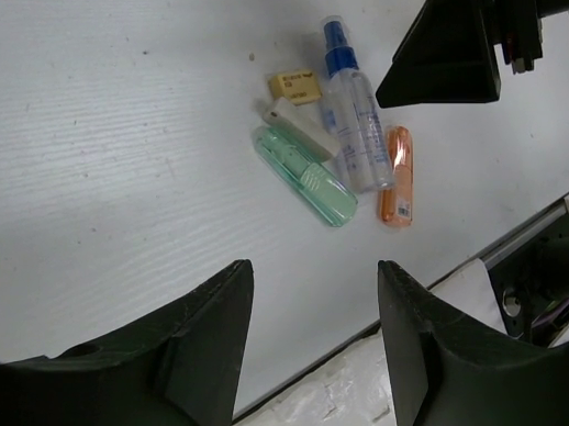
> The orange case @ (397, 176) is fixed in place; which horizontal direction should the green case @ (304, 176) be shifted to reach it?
Right
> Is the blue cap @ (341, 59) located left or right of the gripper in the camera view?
Right
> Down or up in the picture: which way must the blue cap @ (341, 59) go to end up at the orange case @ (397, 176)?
Down
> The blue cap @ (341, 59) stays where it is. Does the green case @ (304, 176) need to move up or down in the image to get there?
Up
